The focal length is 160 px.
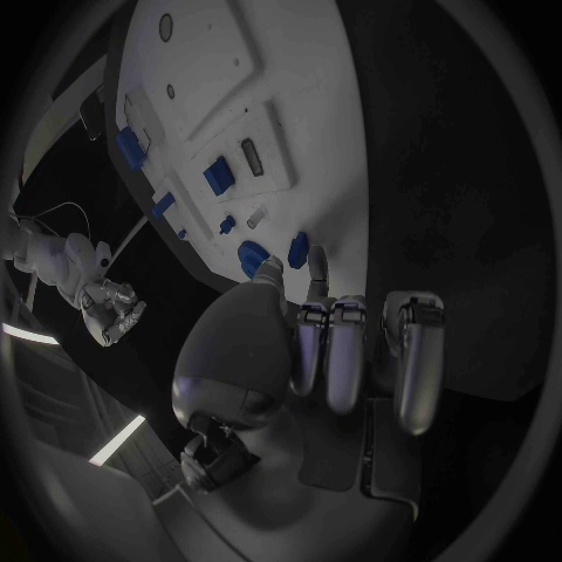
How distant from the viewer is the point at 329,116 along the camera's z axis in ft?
0.22

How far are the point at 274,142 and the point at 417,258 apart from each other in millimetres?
126

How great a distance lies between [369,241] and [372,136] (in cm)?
6.7

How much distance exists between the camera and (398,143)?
0.06 m

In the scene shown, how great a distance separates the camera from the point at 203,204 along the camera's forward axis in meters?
0.19

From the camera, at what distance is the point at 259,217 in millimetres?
150

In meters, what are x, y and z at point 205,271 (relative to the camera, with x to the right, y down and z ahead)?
(-0.229, -0.027, 0.434)

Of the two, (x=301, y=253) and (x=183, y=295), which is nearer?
(x=301, y=253)

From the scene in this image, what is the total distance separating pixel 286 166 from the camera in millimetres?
98

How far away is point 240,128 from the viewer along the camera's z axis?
88 mm

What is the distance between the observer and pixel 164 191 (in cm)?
19.5

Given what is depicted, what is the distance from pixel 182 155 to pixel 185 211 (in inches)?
2.95

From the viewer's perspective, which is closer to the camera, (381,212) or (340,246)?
(381,212)

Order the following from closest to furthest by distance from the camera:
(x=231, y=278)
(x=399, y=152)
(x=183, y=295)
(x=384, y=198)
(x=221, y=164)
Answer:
(x=399, y=152), (x=384, y=198), (x=221, y=164), (x=231, y=278), (x=183, y=295)

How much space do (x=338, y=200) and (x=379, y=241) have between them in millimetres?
44

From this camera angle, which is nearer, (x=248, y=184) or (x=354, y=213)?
(x=354, y=213)

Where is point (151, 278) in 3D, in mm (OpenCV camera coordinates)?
(-805, -21, 774)

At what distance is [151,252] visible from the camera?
0.77 metres

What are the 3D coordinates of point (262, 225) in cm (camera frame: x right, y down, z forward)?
(-2.2, -4.9, 16.5)

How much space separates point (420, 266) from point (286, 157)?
4.90 inches

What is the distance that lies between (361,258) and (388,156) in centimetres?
7.0

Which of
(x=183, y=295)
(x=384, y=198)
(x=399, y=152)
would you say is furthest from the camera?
(x=183, y=295)

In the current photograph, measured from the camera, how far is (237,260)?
257 millimetres
